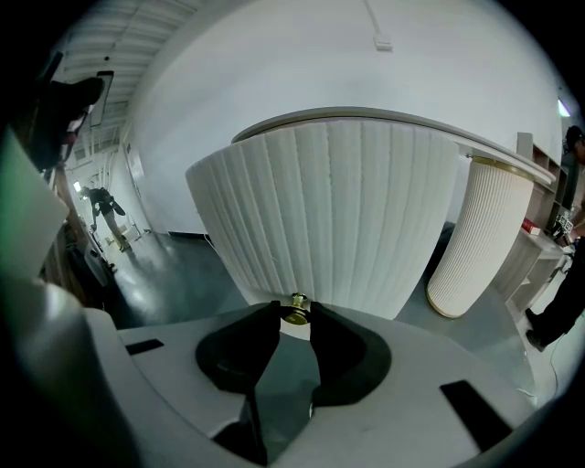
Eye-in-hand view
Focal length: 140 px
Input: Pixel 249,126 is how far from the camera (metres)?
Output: About 0.72 m
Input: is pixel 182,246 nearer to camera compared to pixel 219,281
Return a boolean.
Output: False
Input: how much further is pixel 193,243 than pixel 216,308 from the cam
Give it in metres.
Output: About 0.77 m
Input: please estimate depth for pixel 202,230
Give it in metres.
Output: About 1.43 m
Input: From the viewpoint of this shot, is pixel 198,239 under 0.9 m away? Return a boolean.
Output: False
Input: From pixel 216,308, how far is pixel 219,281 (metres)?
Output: About 0.23 m
